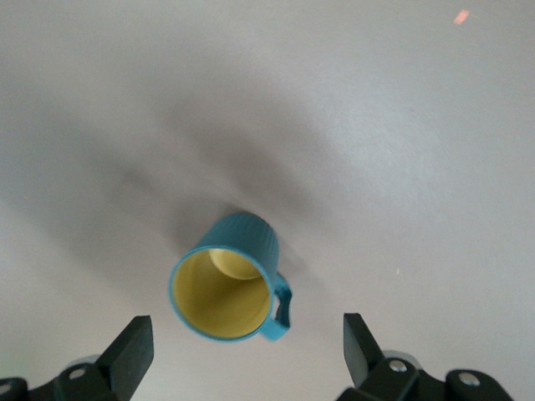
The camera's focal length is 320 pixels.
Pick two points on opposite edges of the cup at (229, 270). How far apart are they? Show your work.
Physical span ≈ 11.0 cm
Edges: (227, 216), (232, 341)
Span in the image = √((232 − 227)² + (341 − 216)²) = 125 px
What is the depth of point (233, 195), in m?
0.317
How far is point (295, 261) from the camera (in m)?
0.326
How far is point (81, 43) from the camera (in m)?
0.299
